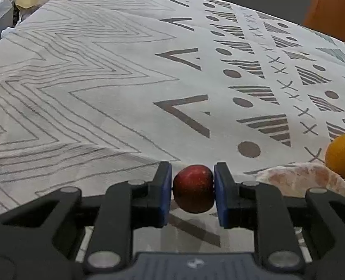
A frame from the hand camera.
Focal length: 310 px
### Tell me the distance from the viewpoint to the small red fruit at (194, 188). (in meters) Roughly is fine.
0.13

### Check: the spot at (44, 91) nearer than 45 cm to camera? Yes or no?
yes

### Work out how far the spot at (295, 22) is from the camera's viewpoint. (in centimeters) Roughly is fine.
164

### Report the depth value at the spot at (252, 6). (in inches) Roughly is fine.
63

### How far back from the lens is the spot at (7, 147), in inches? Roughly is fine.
7

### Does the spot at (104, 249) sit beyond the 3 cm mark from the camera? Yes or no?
yes

